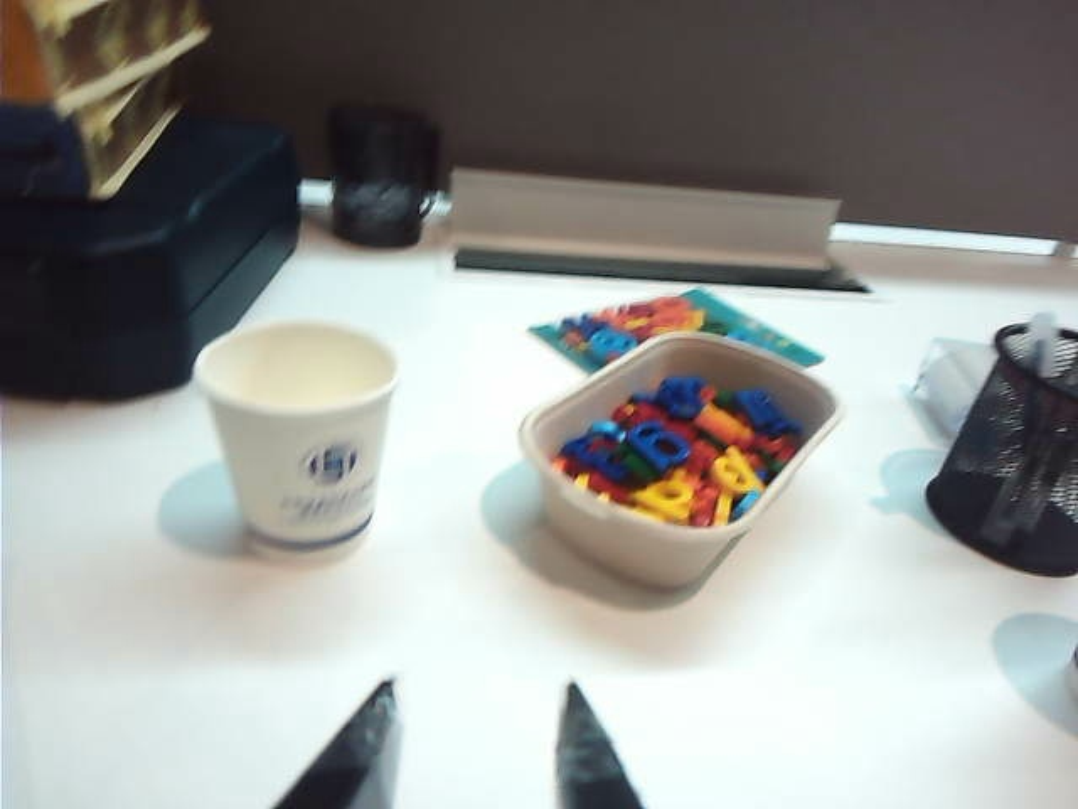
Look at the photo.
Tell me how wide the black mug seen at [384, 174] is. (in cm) 9.3 cm
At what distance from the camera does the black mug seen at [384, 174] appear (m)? 0.604 m
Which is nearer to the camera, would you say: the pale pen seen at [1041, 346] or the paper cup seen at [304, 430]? The paper cup
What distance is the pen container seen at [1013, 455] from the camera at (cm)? 37.2 cm
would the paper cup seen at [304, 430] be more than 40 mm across Yep
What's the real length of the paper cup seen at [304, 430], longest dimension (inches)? 3.7 in
